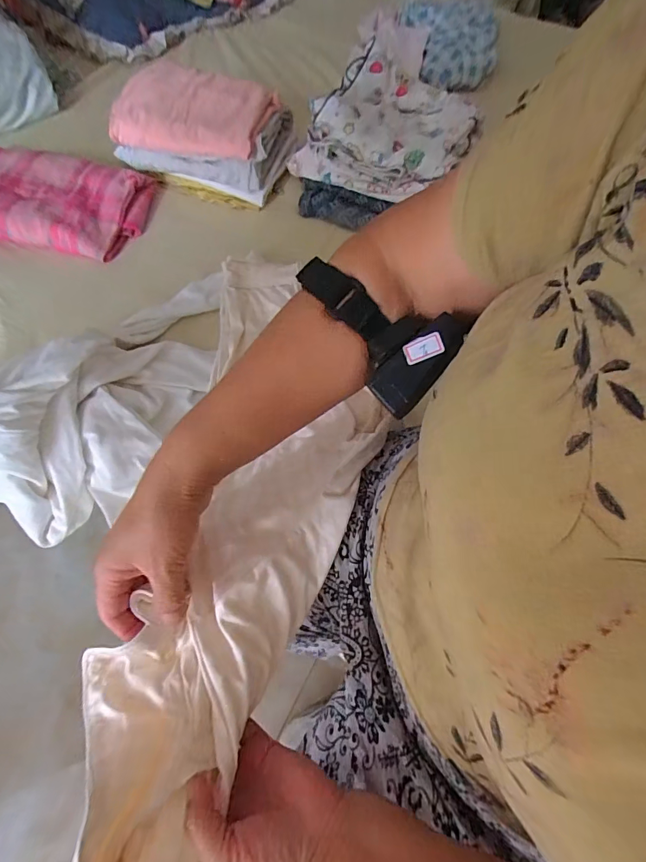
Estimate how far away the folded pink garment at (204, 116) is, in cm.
72.9
